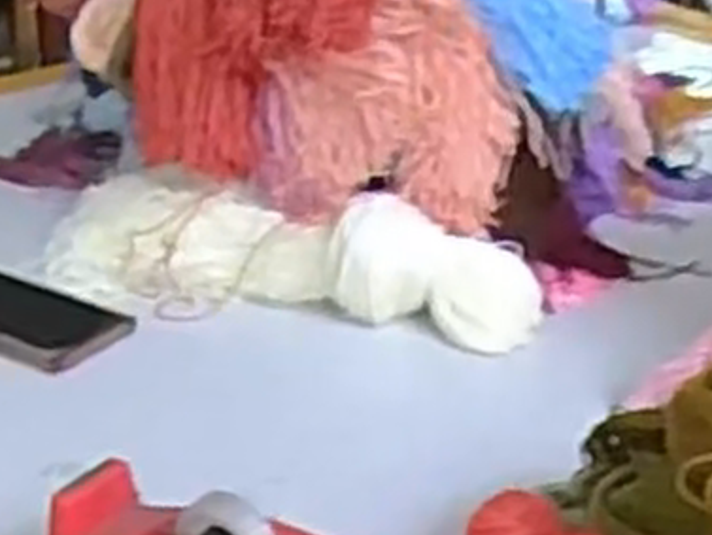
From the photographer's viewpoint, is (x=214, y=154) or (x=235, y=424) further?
(x=214, y=154)

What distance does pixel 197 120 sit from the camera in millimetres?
1021

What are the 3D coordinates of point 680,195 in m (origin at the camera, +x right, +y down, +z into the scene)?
(0.250, -0.056, 1.179)

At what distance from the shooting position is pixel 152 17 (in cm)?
103.8

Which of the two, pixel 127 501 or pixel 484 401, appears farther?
pixel 484 401

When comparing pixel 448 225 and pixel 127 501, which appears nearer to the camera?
pixel 127 501

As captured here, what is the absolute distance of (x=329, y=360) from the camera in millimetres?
948

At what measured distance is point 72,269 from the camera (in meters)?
1.02

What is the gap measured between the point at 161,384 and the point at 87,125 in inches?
16.46

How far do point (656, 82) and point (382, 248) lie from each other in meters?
0.42

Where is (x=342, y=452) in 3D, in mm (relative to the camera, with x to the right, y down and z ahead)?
(-8, 107, 868)

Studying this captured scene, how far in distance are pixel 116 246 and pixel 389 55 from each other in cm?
22.8

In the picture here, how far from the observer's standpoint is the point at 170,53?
102.6cm

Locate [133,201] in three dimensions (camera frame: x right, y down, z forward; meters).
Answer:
(-0.158, -0.047, 1.053)

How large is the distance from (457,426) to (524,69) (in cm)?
30.1

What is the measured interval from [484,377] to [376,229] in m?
0.12

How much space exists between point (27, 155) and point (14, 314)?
0.908 ft

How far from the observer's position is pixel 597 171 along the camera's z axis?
3.699 feet

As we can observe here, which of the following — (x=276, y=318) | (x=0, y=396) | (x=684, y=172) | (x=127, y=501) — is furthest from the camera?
(x=684, y=172)

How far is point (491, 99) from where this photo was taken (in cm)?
104.6

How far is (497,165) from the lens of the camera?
3.419 ft

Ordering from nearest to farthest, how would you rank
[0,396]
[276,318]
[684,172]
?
1. [0,396]
2. [276,318]
3. [684,172]

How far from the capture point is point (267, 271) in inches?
38.92
